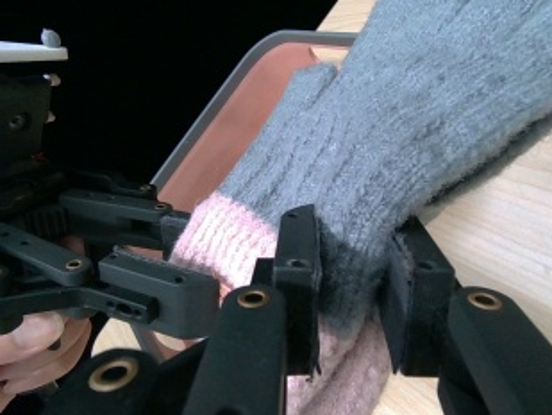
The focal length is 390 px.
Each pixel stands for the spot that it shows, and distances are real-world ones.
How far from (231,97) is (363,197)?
31.0 cm

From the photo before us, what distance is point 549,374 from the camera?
4.7 cm

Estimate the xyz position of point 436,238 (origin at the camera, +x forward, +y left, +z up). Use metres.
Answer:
(0.265, -0.113, -0.022)

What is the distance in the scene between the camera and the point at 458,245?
9.96 inches

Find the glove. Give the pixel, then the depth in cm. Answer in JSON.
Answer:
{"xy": [429, 110], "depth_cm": 9.0}

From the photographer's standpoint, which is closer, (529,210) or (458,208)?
(529,210)

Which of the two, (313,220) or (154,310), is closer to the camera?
(313,220)

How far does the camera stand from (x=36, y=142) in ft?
0.604

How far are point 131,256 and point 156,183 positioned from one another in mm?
247

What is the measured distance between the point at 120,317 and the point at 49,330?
3.2cm

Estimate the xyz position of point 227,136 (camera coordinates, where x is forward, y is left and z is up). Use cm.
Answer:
(38.9, 4.7, 7.0)

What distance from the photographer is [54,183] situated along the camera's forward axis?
0.180 m

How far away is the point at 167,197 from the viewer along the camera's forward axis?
38.0cm

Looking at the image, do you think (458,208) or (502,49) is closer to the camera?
(502,49)

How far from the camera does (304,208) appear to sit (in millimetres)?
105

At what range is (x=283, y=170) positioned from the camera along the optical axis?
0.135 metres

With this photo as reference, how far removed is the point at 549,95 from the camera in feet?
0.239
